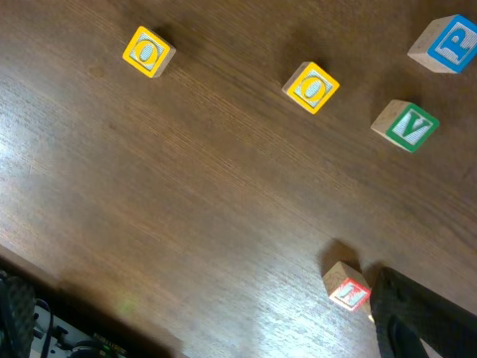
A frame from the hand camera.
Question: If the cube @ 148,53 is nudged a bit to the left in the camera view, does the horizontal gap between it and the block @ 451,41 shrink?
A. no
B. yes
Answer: A. no

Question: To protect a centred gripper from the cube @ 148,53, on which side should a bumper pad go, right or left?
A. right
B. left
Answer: B. left

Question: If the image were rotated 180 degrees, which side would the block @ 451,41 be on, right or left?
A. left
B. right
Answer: A. left

